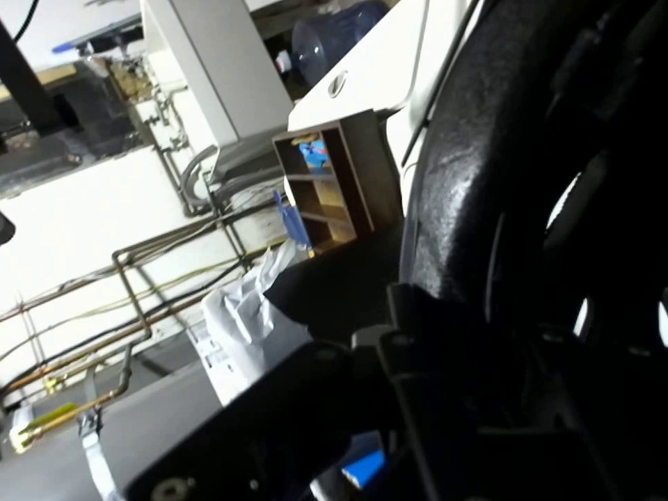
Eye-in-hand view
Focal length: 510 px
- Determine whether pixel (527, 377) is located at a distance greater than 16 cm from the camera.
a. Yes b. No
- b.
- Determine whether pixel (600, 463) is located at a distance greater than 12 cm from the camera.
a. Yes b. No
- b.
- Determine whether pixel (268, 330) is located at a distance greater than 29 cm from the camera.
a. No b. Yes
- b.
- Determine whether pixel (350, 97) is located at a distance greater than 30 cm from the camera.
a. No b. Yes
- b.
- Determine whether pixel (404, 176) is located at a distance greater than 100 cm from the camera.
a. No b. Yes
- a.
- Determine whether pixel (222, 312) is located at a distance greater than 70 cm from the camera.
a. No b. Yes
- a.
